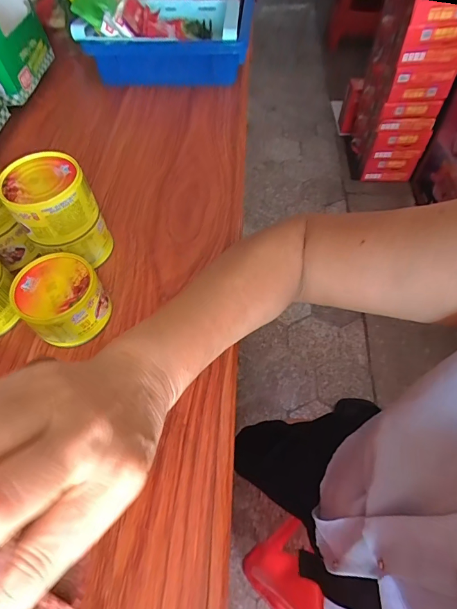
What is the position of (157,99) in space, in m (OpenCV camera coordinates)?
(-0.116, -0.335, 0.582)

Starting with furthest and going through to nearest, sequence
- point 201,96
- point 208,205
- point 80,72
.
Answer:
1. point 80,72
2. point 201,96
3. point 208,205

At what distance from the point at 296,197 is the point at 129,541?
1.523 m

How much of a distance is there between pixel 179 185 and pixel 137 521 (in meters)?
0.375

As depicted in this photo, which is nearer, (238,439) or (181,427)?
(181,427)

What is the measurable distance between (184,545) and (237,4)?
75.2 centimetres

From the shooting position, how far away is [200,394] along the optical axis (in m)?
0.303

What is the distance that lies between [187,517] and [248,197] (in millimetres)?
1459

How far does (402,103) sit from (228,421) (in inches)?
56.91

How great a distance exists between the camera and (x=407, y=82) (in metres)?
1.218

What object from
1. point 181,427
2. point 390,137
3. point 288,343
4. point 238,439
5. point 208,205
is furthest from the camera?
point 390,137

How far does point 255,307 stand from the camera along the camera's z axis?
29.9 centimetres

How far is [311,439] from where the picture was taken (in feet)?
2.493

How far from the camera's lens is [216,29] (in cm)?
62.8

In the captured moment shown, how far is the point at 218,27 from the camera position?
0.623m

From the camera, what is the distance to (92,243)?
360 mm

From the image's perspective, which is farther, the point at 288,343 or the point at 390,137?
the point at 390,137

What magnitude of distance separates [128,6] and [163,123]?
0.218 metres

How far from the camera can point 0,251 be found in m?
0.360

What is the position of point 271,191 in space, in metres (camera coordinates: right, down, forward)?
(0.192, -0.509, 1.616)

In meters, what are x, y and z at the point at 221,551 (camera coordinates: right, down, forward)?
(-0.005, 0.171, 0.248)

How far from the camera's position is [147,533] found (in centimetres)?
25.1

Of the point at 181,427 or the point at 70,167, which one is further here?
the point at 70,167
